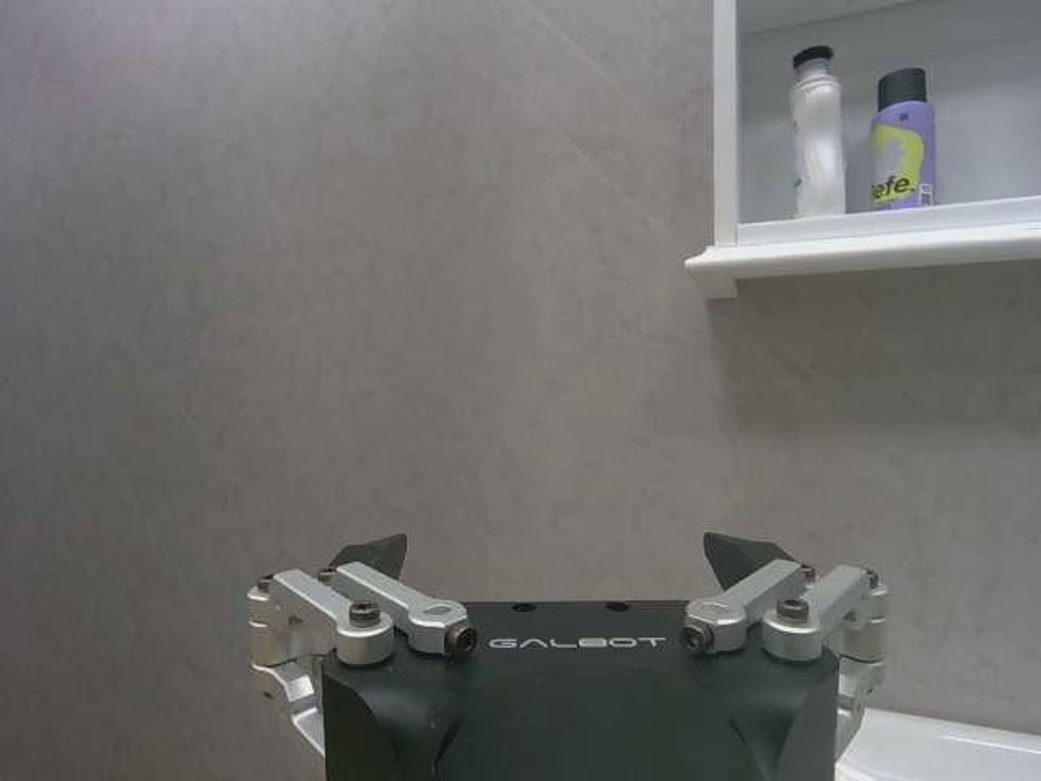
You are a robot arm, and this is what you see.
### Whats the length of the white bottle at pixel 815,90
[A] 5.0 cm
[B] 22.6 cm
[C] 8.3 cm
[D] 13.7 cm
D

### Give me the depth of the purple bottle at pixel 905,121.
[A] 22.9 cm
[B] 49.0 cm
B

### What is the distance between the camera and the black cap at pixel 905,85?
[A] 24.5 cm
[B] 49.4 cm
B

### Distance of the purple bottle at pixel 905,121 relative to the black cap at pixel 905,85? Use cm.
3.0 cm

